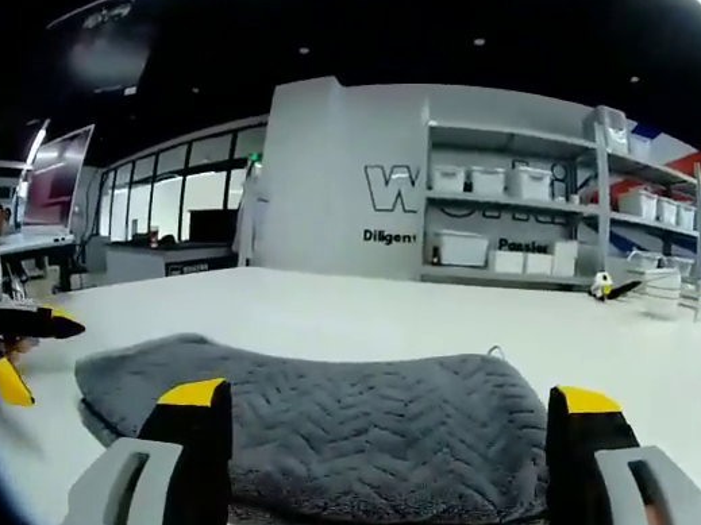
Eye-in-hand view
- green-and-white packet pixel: Not found
